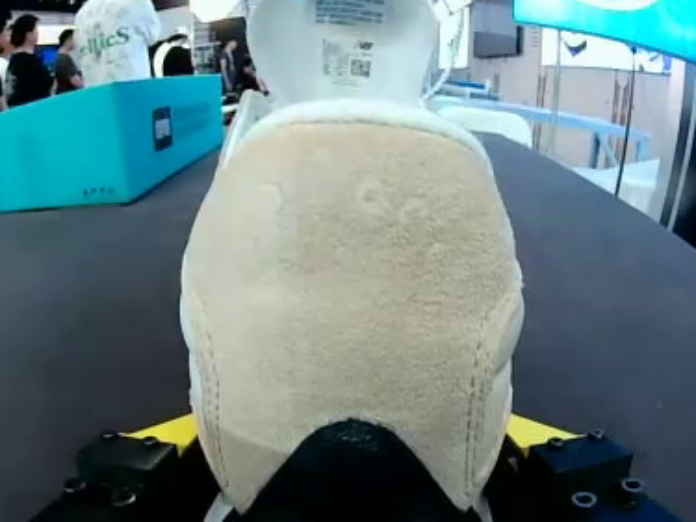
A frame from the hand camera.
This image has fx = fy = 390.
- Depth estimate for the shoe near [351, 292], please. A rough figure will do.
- In camera coordinates, the shoe near [351, 292] has a depth of 7 cm.
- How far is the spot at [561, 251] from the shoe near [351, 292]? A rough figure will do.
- The spot at [561, 251] and the shoe near [351, 292] sit about 29 cm from each other.
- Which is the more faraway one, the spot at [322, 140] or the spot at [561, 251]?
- Between the spot at [322, 140] and the spot at [561, 251], the more distant from the lens is the spot at [561, 251].
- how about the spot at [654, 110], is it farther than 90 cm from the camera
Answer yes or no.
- yes
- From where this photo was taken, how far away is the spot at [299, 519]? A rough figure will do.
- The spot at [299, 519] lies at roughly 6 cm from the camera.
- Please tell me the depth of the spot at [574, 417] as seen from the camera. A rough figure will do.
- The camera depth at the spot at [574, 417] is 15 cm.
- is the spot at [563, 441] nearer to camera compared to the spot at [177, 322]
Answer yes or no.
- yes
